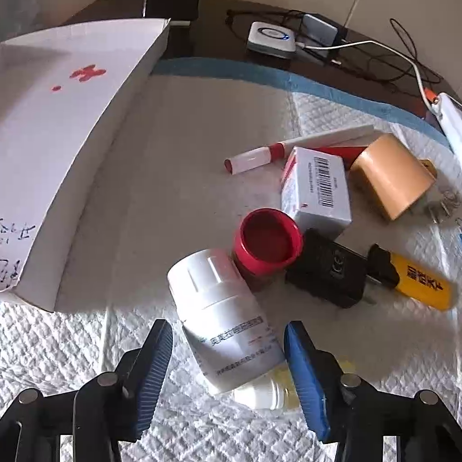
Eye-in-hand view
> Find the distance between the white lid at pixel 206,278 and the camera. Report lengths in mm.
About 111 millimeters
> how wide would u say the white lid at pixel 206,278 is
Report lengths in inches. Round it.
About 1 inch
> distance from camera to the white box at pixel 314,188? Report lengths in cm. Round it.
About 14 centimeters
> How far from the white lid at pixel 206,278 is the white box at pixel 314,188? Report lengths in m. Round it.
About 0.08 meters
